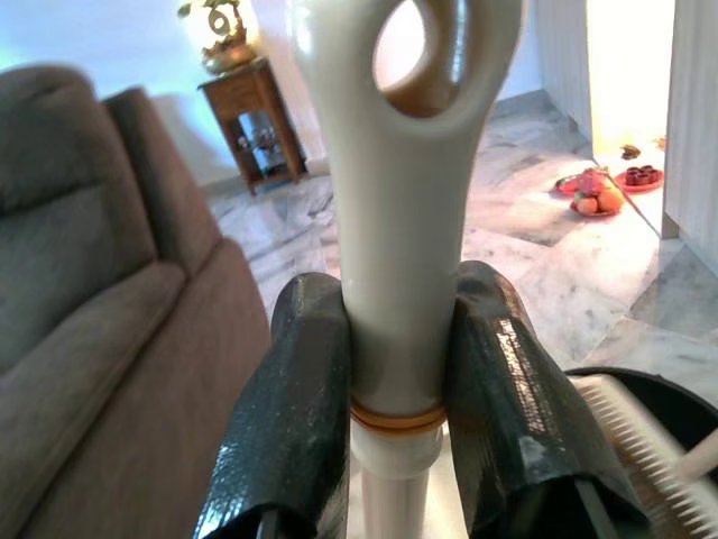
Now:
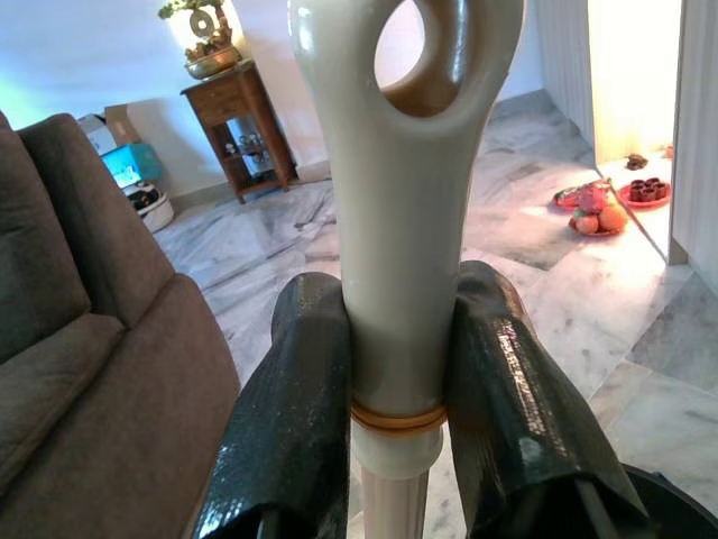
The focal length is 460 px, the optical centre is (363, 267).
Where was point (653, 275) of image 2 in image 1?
[648, 248]
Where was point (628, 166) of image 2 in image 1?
[624, 156]
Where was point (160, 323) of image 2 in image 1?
[216, 276]
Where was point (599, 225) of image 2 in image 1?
[598, 206]
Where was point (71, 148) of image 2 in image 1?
[144, 117]
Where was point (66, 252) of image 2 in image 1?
[140, 206]
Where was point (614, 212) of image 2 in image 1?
[611, 195]
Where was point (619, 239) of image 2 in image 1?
[617, 219]
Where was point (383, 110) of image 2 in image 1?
on the gripper
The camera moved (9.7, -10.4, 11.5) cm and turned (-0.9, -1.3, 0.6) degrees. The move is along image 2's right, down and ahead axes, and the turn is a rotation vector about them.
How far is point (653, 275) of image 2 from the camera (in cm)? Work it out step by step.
Match in image 1: (648, 248)
Lens distortion: small
With the camera's turn undone = (648, 248) rotated by (0.9, 1.3, -0.6) degrees = (663, 237)
Parallax in y = 237 - 275 = -38 px
Pixels from centre = 237 - 267 = -30 px
Depth = (focal length * move down - pixels from centre * move ahead) / parallax = (460 * (-10.4) - (-30) * 11.5) / (-38) = (-4784 - (-345)) / (-38) = -4439 / (-38) = 116.8 cm
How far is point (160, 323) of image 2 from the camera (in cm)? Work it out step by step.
Match in image 1: (216, 276)
Lens distortion: small
With the camera's turn undone = (216, 276) rotated by (0.9, 1.3, -0.6) degrees = (228, 270)
Parallax in x = 228 - 160 = 68 px
Pixels from centre = 228 - 363 = -135 px
Depth = (focal length * move right - pixels from centre * move ahead) / parallax = (460 * 9.7 - (-135) * 11.5) / 68 = (4462 - (-1552.5)) / 68 = 6014.5 / 68 = 88.4 cm
